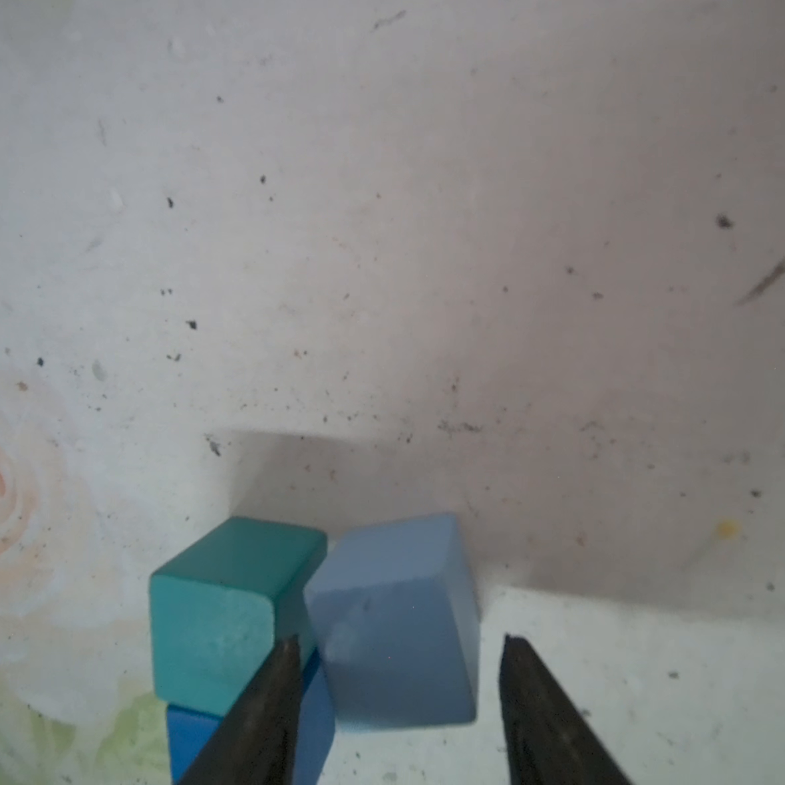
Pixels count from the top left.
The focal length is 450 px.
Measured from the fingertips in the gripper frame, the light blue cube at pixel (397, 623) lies 0.0 cm right, 1.3 cm up and 0.1 cm back.
